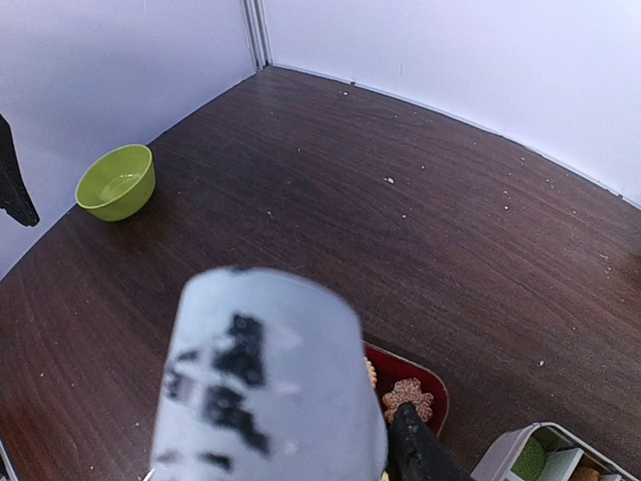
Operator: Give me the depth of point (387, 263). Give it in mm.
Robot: 316 millimetres.
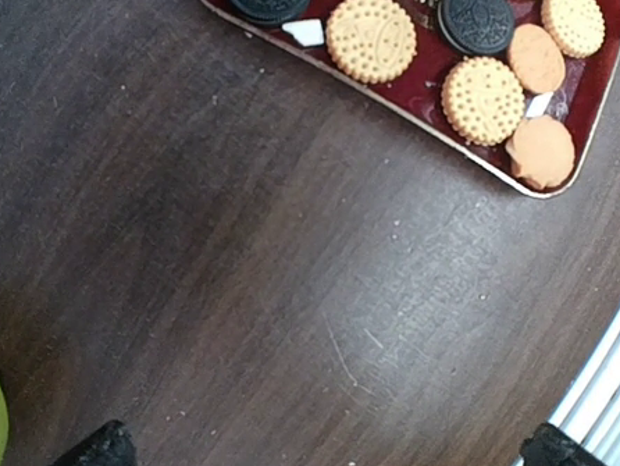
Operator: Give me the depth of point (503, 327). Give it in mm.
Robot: 256 millimetres.
